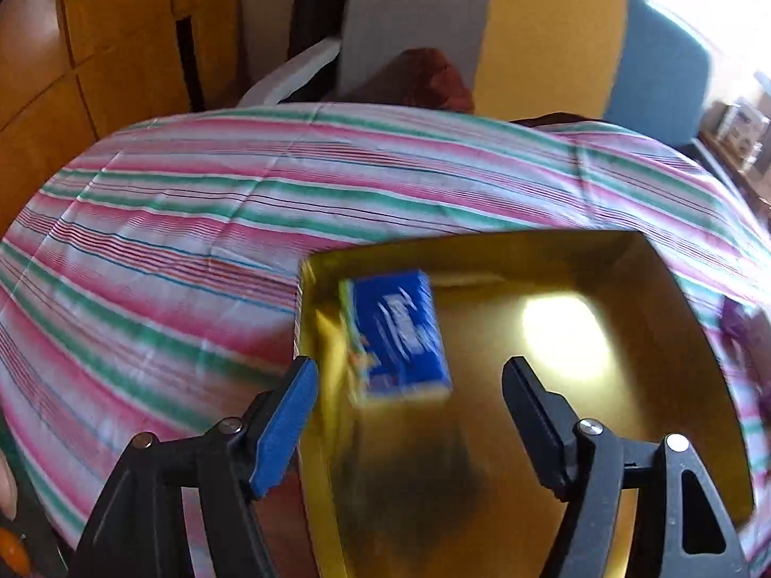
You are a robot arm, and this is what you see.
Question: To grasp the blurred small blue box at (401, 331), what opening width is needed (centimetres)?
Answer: 5.0 centimetres

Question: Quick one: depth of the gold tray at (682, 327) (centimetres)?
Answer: 18.9 centimetres

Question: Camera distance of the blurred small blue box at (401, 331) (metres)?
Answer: 0.177 metres

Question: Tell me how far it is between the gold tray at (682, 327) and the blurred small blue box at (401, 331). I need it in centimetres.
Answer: 22.0 centimetres

